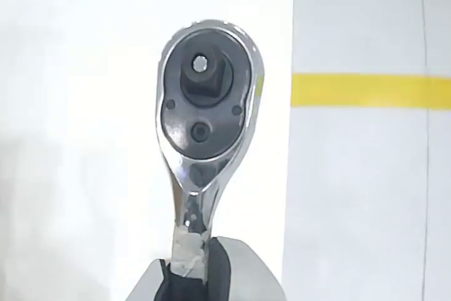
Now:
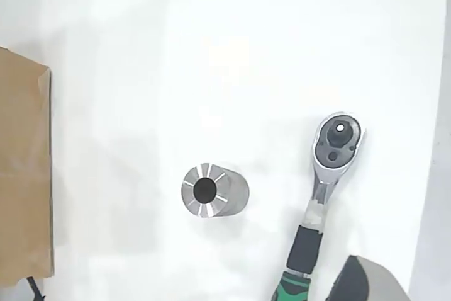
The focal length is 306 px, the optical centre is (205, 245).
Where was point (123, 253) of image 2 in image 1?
out of view
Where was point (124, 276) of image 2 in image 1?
out of view
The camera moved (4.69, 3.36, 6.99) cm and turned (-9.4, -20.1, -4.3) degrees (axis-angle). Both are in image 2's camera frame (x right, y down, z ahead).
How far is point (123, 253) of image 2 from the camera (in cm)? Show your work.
Match in image 1: out of view, so can't triangulate
Estimated depth ≈ 32.2 cm
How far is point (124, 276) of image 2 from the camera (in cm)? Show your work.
Match in image 1: out of view, so can't triangulate
Estimated depth ≈ 32.5 cm
